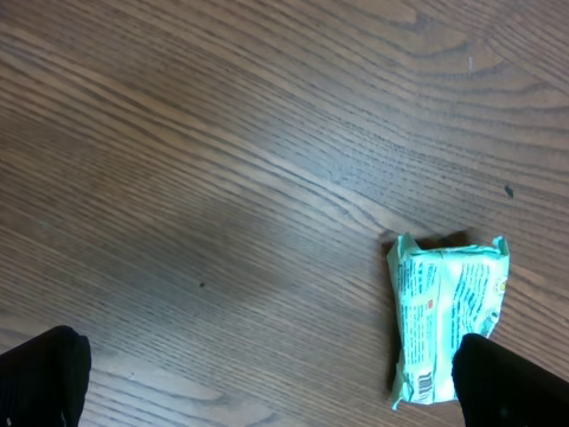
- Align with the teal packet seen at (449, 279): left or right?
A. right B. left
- A. right
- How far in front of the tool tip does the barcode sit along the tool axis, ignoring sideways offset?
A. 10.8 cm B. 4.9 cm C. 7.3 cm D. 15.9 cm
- A. 10.8 cm
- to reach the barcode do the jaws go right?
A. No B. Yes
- B. Yes
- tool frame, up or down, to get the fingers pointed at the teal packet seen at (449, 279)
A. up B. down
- B. down
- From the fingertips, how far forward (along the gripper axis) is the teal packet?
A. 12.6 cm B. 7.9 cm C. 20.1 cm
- A. 12.6 cm
